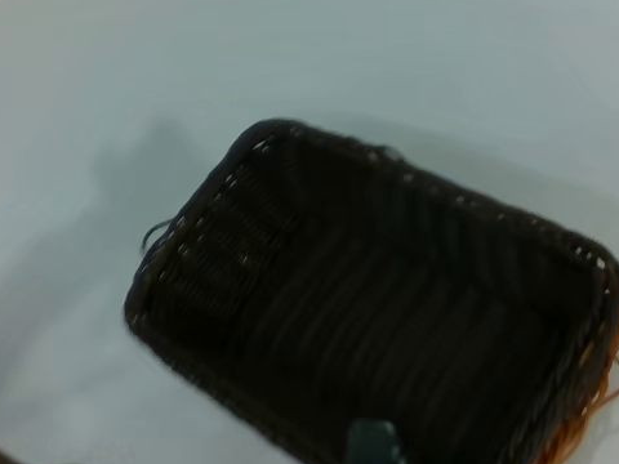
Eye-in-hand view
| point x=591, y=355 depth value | 43.4 centimetres |
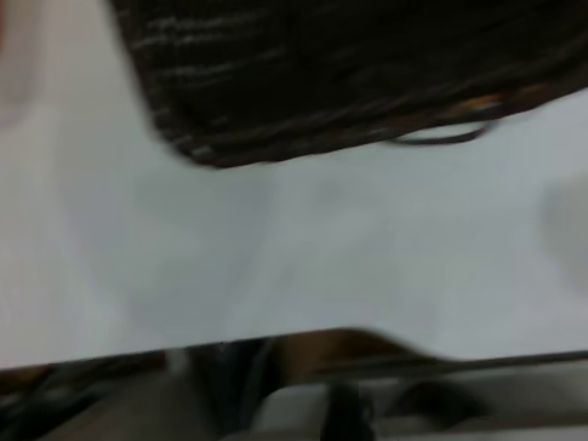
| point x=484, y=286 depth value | 37.7 centimetres |
